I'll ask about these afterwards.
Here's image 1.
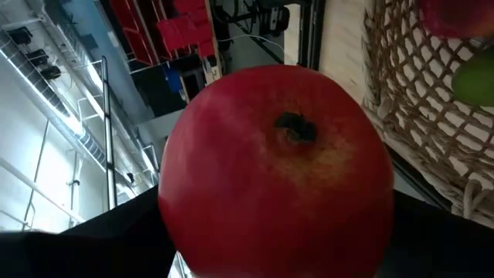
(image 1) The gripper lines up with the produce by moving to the right.
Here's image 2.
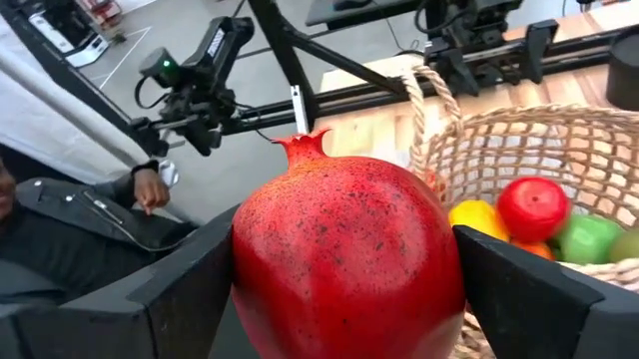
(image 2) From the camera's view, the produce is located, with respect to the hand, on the right.
